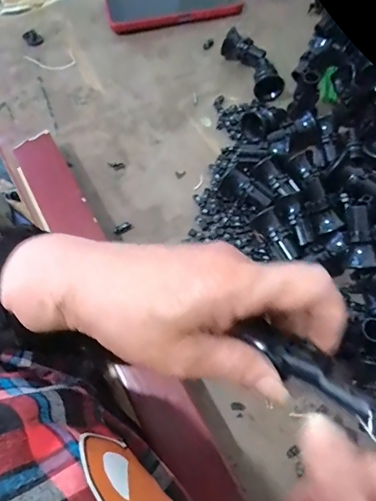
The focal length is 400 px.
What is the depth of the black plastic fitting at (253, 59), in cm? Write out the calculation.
Opposite edges: (227, 32), (279, 96)
Physical size ≈ 8.9 cm
Size in pixels = √((279 - 227)² + (96 - 32)²) = 82 px
Depth = focal length · physical size / size in pixels = 400 · 8.9 / 82 = 43.4 cm
